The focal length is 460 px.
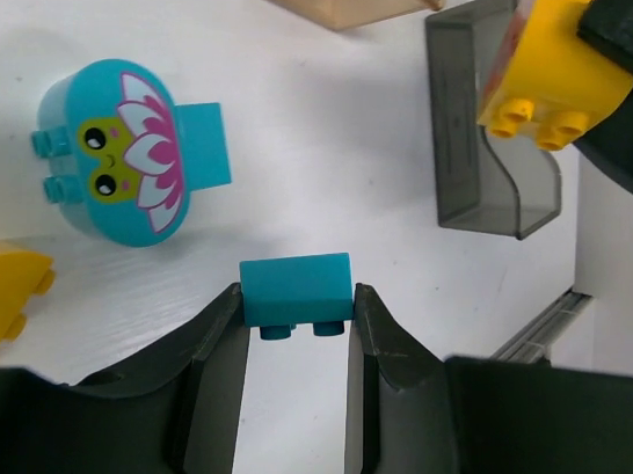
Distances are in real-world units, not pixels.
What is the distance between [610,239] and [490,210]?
421 mm

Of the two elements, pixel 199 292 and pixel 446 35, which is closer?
pixel 199 292

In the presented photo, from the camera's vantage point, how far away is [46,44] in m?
0.16

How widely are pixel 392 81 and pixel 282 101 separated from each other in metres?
0.10

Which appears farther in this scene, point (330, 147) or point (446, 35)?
point (446, 35)

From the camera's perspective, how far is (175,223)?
16.7 cm

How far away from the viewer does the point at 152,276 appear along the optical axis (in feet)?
0.64

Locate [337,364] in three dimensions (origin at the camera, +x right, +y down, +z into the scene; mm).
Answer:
(4, 23, 83)

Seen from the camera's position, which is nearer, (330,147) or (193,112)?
(193,112)

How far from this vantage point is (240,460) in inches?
2.64

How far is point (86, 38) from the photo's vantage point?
16.8 centimetres

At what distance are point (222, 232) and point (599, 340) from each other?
26.66 inches

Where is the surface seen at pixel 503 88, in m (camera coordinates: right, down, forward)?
(0.054, -0.043, 0.134)

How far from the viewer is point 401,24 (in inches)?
11.91

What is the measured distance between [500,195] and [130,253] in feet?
0.81

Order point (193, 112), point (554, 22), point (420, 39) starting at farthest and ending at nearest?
point (420, 39) > point (193, 112) > point (554, 22)

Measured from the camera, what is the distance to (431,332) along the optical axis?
0.37m

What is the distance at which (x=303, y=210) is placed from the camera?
0.835ft

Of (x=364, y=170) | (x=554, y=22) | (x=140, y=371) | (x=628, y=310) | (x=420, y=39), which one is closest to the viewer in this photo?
(x=140, y=371)

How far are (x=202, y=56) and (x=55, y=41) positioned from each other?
2.39 inches

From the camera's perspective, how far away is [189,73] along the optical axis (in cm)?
19.9

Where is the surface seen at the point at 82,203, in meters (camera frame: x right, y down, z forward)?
(-0.076, -0.011, 0.145)
